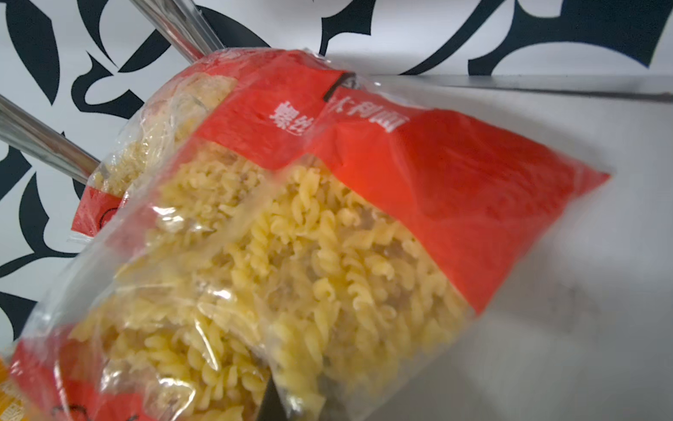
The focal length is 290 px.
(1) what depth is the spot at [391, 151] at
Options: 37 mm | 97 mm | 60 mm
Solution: 97 mm
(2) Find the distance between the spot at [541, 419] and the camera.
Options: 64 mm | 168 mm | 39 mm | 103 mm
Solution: 103 mm
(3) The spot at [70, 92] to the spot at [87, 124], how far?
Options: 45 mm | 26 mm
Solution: 45 mm
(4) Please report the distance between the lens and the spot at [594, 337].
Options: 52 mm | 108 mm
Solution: 108 mm
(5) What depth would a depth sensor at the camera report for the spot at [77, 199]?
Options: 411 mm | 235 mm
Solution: 411 mm
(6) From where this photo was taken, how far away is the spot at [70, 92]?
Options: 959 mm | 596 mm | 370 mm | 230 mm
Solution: 370 mm
